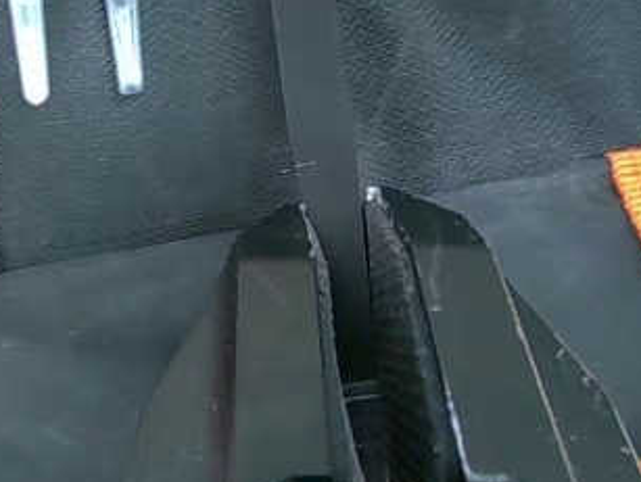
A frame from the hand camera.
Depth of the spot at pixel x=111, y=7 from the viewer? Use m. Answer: 0.126 metres.
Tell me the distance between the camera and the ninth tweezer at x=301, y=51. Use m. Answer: 0.108 metres.
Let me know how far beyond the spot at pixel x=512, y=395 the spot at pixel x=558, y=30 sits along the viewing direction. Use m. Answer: 0.069 metres.
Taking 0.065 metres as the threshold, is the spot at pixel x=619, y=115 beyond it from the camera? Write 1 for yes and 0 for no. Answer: 1
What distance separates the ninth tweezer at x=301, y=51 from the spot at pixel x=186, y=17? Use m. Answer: 0.029 metres.
